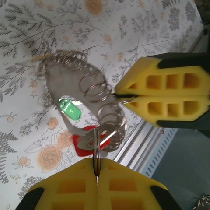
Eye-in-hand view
1. What's the camera's distance to the spot at <16, 120>?
about 0.248 m
2. Length of the straight line joining the spot at <105, 73> and the spot at <1, 100>?
about 0.194 m
3. Please identify which of the spot at <81, 74> and the spot at <105, 73> is nearest the camera.
the spot at <81, 74>
4. If I drew a straight line from the spot at <167, 142> to the spot at <95, 36>, how long would it be?
about 0.327 m
5. whether the spot at <1, 100> is farther from the viewer than the spot at <95, 36>
Write 1 for yes and 0 for no.
0
6. How far from the camera would you say the spot at <167, 142> is?
about 0.466 m
7. Length of the straight line joining the spot at <16, 120> and the spot at <81, 74>?
about 0.166 m
8. I'd like the distance from the camera to the spot at <14, 13>.
about 0.244 m
